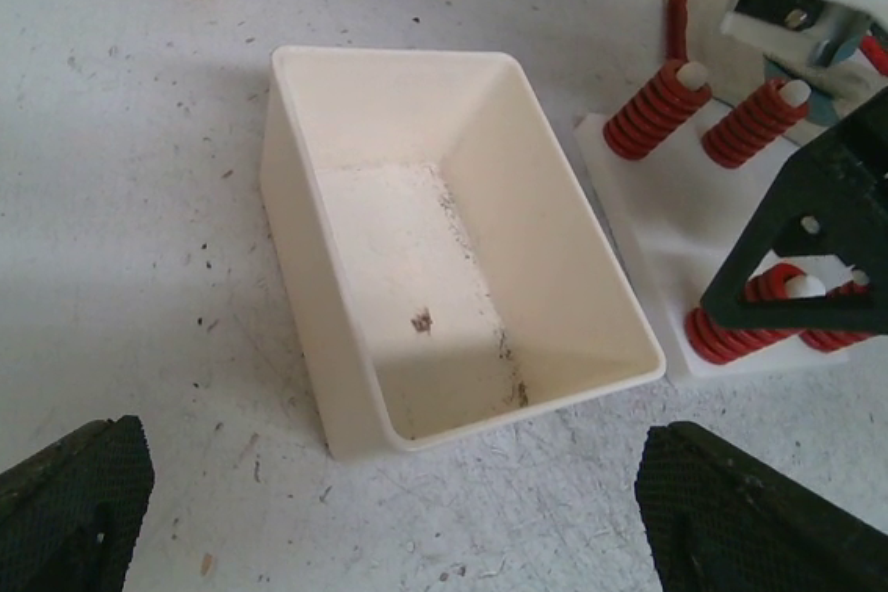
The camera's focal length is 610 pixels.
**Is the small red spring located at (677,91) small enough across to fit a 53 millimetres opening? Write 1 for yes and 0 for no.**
1

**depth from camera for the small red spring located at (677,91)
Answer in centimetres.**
30.8 centimetres.

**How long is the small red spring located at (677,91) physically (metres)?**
0.063 metres.

